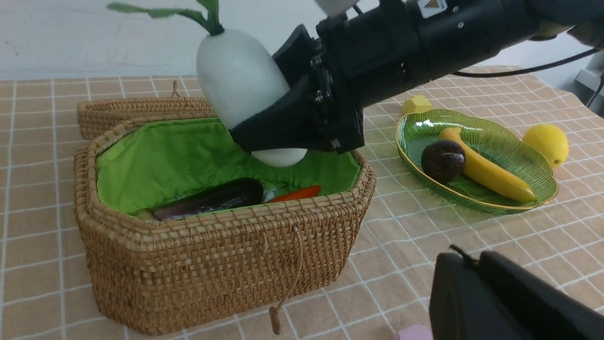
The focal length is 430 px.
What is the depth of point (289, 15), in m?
0.794
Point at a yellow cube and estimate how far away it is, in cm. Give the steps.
Pixel: (417, 104)
Edge pixels: (402, 105), (429, 102)
Apparent size = √((429 − 402)² + (105 − 102)²) = 27 px
Actual size ≈ 4.8 cm
Depth = focal length × actual size ÷ apparent size = 430 × 4.8 ÷ 27 = 76.4 cm
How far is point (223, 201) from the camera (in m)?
0.449
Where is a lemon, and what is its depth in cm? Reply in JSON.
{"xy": [545, 141], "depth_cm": 70.5}
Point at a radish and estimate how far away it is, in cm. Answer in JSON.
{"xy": [236, 80], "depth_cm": 32.1}
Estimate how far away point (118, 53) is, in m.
0.699
